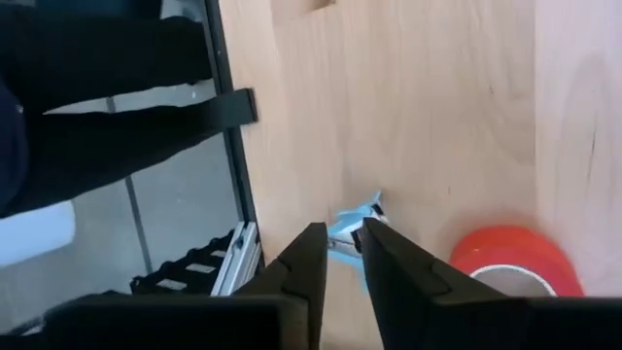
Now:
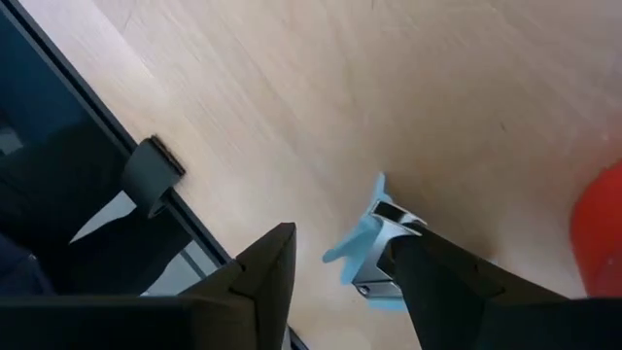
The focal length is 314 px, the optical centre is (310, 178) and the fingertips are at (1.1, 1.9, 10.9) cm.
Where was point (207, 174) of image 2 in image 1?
[273, 130]
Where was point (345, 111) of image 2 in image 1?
[382, 144]
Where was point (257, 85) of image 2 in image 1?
[341, 101]
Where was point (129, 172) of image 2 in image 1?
[214, 104]
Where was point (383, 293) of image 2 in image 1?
[343, 250]
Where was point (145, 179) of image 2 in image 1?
[220, 112]
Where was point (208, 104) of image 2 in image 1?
[303, 91]
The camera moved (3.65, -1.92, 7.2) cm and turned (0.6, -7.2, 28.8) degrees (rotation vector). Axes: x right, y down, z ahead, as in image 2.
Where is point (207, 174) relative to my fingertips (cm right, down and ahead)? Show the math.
Same point in image 1: (273, 130)
Lens distortion: small
Without the rotation = (273, 130) rotated by (-0.6, 7.2, -28.8) degrees = (294, 148)
Shift in x = 294 - 207 = 87 px
Pixels from centre = 294 - 310 = -16 px
Depth = (focal length * move right - pixels from centre * move ahead) / shift = (314 * 3.65 - (-16) * 7.2) / 87 = (1146.1 - (-115.2)) / 87 = 1261.3 / 87 = 14.5 cm
Right of the camera = (x - centre x) * depth / focal length = (207 - 310) * 14.5 / 314 = -4.8 cm
Down from the camera = (y - centre y) * depth / focal length = (174 - 178) * 14.5 / 314 = -0.2 cm
Offset = (right, down, depth) - fingertips = (-4.8, -0.2, 14.5) - (1.1, 1.9, 10.9) = (-5.9, -2.1, 3.6) cm
Would closing now pinch that exact spot? no
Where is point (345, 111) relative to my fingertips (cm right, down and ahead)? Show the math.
Same point in image 1: (382, 144)
Lens distortion: small
Without the rotation = (382, 144) rotated by (-0.6, 7.2, -28.8) degrees = (397, 105)
Shift in x = 397 - 345 = 52 px
Pixels from centre = 397 - 310 = 87 px
Depth = (focal length * move right - pixels from centre * move ahead) / shift = (314 * 3.65 - 87 * 7.2) / 52 = (1146.1 - 626.4) / 52 = 519.7 / 52 = 10.0 cm
Right of the camera = (x - centre x) * depth / focal length = (345 - 310) * 10.0 / 314 = 1.1 cm
Down from the camera = (y - centre y) * depth / focal length = (111 - 178) * 10.0 / 314 = -2.1 cm
Offset = (right, down, depth) - fingertips = (1.1, -2.1, 10.0) - (1.1, 1.9, 10.9) = (0.0, -4.0, -0.9) cm
Would closing now pinch that exact spot? no
